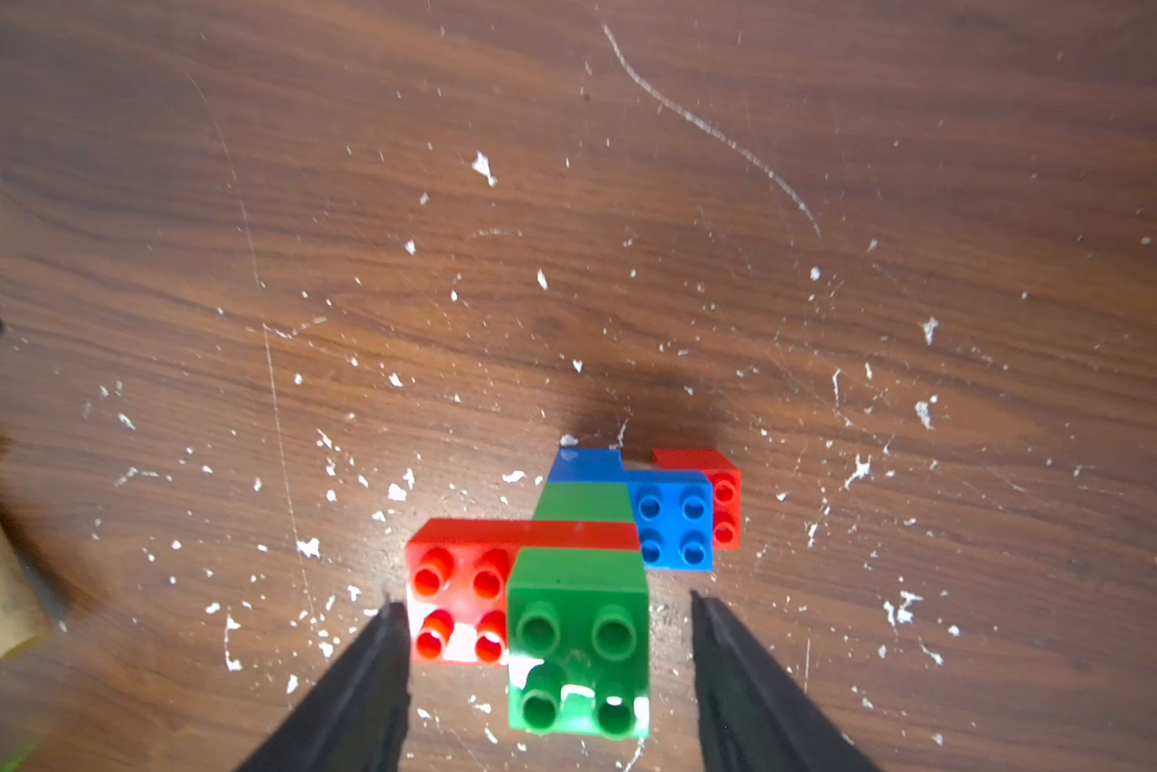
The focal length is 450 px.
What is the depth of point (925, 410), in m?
0.21
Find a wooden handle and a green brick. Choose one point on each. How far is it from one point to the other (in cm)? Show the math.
Wooden handle: at (5, 631), depth ~ 24.7 cm
Green brick: at (576, 592), depth ~ 9.5 cm
Offset in the image plane ~ 31.4 cm
Depth offset = 24.7 - 9.5 = 15.2 cm
Total distance = sqrt(offset in the image plane**2 + depth offset**2) = sqrt(31.4**2 + 15.2**2) = 34.9 cm
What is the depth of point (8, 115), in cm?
26.0
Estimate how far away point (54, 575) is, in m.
0.27
